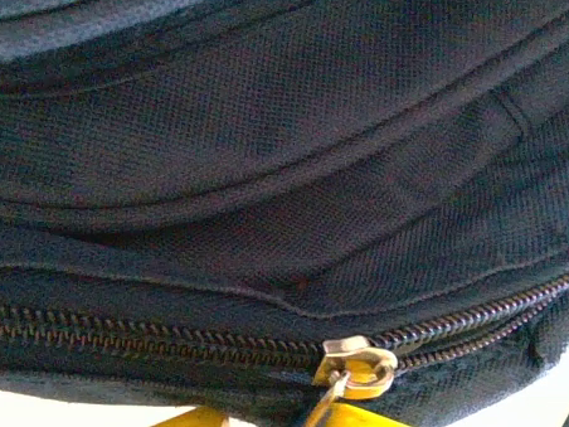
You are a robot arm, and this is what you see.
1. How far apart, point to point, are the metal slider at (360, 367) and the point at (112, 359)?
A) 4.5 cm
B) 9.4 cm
A
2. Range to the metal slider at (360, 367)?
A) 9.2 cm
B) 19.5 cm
A
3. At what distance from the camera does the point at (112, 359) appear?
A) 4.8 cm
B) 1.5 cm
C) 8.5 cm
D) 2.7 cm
C
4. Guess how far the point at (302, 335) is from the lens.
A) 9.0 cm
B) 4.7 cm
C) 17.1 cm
A
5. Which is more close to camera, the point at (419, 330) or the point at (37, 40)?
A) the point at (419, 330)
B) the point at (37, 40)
B
